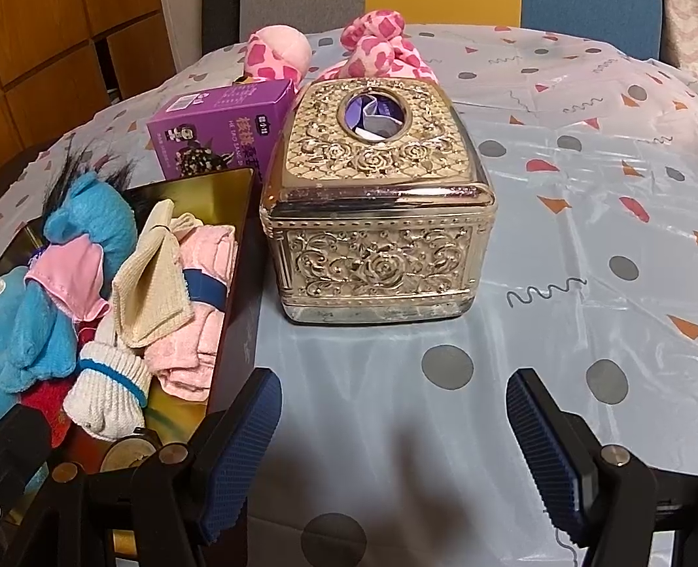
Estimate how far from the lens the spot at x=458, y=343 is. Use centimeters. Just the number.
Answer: 24
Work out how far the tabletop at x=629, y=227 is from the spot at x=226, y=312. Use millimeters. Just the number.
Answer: 333
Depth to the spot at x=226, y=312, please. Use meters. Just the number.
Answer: 0.19
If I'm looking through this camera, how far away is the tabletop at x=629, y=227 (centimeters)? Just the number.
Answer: 29
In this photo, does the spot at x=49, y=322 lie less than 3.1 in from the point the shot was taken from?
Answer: No
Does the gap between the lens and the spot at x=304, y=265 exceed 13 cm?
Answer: Yes
